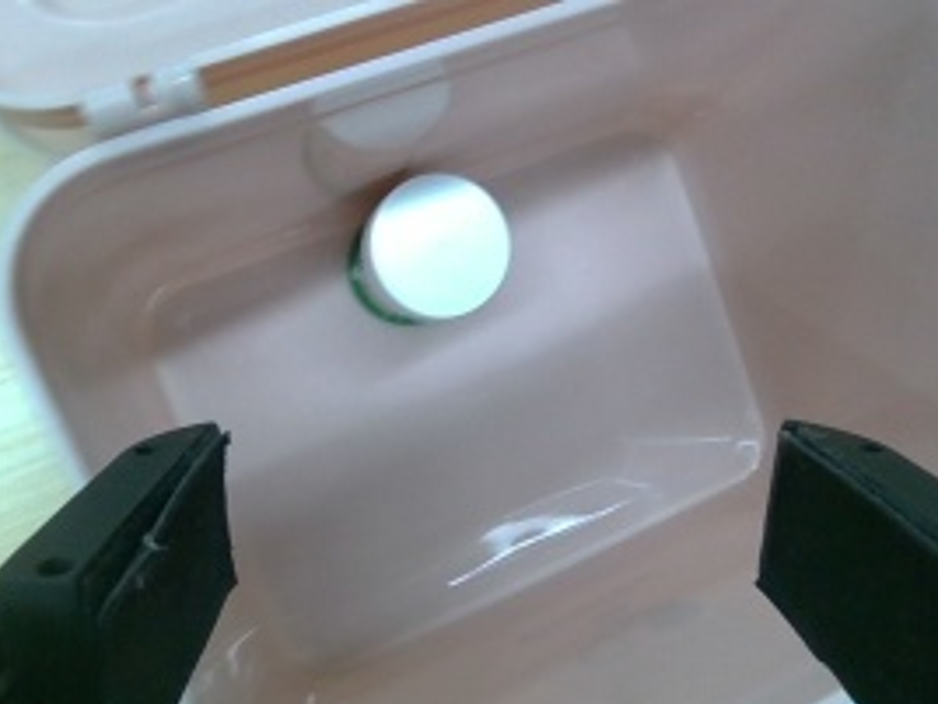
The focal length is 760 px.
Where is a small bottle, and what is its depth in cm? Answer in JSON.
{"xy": [435, 246], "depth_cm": 20.9}
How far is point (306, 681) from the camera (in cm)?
26.5
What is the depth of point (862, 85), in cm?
20.6
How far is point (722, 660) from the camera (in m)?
0.19
